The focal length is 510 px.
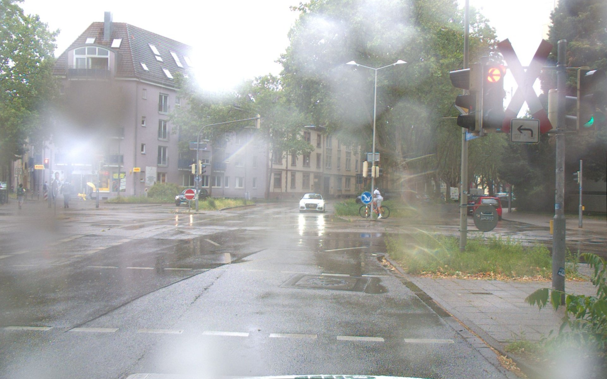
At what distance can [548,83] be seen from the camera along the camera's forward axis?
3525 cm

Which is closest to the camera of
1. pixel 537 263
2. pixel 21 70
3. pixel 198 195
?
pixel 537 263

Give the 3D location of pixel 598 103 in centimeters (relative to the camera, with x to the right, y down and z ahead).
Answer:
(387, -106, 682)

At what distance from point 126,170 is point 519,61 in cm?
5050

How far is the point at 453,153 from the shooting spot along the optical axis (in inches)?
289

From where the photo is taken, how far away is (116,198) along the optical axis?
45.0m

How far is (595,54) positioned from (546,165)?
37.1 meters

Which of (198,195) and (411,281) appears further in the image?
(198,195)

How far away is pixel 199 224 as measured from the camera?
2968 centimetres

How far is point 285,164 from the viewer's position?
76.9 meters

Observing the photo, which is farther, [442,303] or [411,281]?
[411,281]

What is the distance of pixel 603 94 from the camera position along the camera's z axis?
22.2ft

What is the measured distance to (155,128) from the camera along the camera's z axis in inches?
2171

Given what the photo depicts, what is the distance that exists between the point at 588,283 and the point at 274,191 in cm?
6645

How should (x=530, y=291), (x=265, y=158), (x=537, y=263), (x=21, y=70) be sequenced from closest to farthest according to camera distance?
(x=530, y=291) < (x=537, y=263) < (x=21, y=70) < (x=265, y=158)

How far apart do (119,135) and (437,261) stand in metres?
48.3

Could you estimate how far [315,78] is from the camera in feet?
127

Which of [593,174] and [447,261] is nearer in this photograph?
[593,174]

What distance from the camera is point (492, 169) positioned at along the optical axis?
23.8ft

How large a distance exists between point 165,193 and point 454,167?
4446 cm

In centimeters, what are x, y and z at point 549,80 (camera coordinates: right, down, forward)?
(1639, -691, 3469)

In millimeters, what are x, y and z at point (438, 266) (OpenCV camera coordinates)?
(2441, 1436, 9560)

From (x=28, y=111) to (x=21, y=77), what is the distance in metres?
3.78
